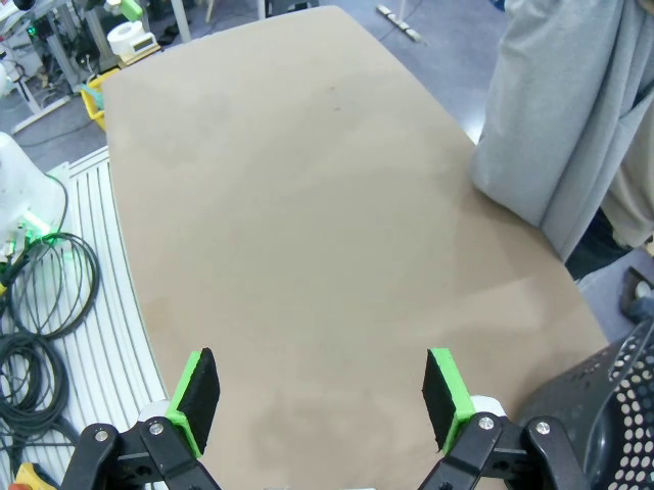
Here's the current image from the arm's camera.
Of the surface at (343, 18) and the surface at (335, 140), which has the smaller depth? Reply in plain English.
That would be the surface at (335, 140).
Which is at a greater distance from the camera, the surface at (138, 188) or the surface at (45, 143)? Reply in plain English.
The surface at (45, 143) is farther.
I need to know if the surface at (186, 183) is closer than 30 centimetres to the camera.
Nope.
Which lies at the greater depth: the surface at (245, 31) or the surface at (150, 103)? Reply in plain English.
The farther one is the surface at (245, 31).
